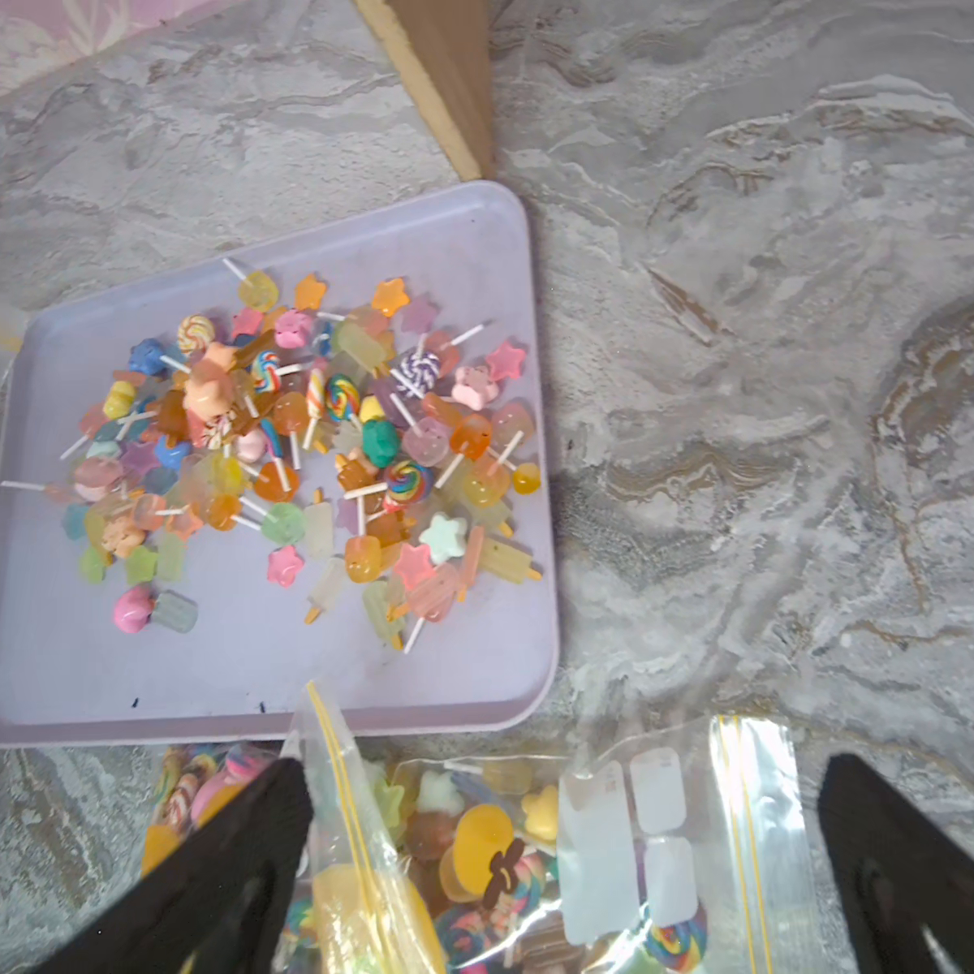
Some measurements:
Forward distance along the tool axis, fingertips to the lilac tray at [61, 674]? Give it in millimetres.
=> 183 millimetres
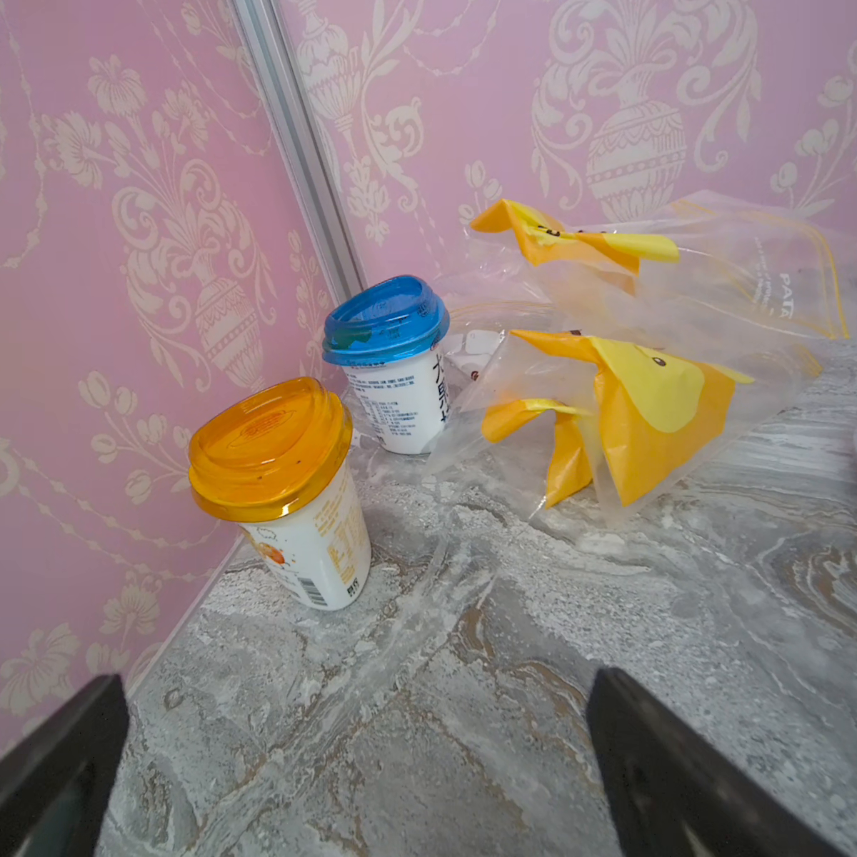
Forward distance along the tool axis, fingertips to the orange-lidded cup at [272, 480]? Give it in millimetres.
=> 133 millimetres
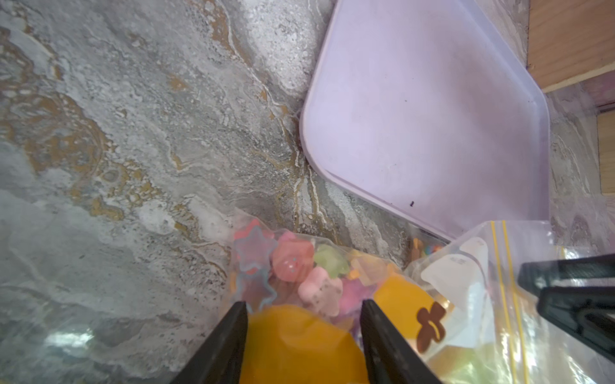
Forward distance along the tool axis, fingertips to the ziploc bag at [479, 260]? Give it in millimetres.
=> 37 millimetres
